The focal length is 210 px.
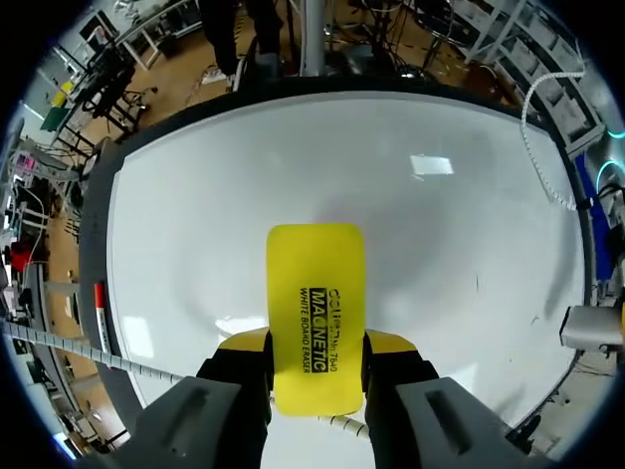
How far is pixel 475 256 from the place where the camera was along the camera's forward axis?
16.7 centimetres

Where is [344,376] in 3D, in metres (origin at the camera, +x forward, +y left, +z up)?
(0.082, -0.015, -0.067)

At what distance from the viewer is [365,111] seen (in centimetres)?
19.9

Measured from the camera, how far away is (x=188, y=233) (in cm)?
18.6

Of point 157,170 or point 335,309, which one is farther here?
point 157,170

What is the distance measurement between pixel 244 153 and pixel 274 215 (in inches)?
3.02

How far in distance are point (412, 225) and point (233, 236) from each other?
16.4cm

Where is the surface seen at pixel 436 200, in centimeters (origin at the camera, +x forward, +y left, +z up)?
(17.9, -12.1, 3.4)

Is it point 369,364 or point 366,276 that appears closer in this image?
point 369,364

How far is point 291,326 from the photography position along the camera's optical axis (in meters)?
0.088

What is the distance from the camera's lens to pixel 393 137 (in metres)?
0.192

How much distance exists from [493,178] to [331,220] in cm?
21.3

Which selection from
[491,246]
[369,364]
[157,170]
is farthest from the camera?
[157,170]

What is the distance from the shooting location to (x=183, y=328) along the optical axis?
0.170 meters

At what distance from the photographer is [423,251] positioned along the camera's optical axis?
17.2 cm

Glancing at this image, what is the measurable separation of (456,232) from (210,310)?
9.83 inches

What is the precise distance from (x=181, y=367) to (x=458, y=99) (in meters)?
0.495

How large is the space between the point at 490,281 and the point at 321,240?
20.3cm

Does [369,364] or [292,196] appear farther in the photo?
[292,196]

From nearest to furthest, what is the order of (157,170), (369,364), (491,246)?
(369,364)
(491,246)
(157,170)

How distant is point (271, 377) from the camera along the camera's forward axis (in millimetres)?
79

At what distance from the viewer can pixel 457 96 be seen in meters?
0.202

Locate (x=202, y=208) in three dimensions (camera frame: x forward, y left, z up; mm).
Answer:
(190, 111, 27)
